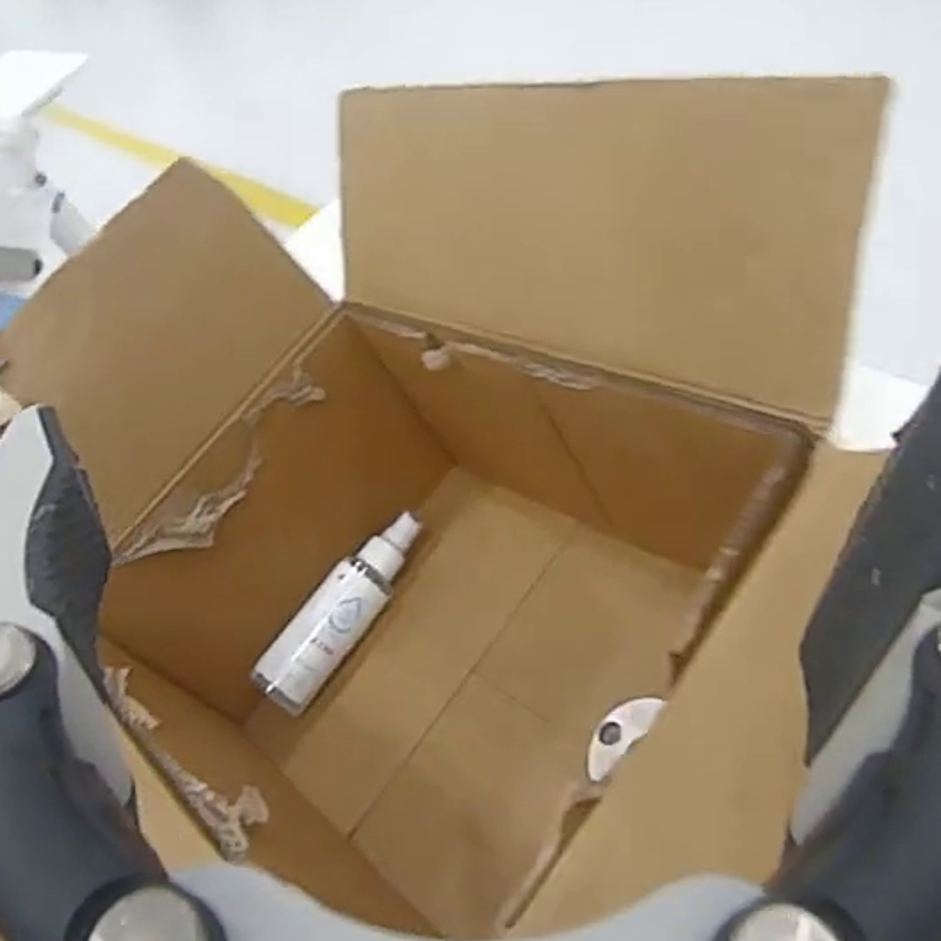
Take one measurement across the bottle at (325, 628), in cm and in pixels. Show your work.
Real size ≈ 13.6 cm
Edges: (269, 700), (413, 517)
Size in pixels = √((413 − 269)² + (700 − 517)²) = 233 px
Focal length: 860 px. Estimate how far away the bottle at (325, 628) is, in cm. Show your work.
Depth = focal length × real size ÷ size in pixels = 860 × 13.6 ÷ 233 = 50.2 cm
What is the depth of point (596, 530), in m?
0.52
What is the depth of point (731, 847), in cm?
20.9
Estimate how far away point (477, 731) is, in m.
0.46
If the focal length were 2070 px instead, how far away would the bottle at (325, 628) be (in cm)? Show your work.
Depth = focal length × real size ÷ size in pixels = 2070 × 13.6 ÷ 233 = 120.8 cm
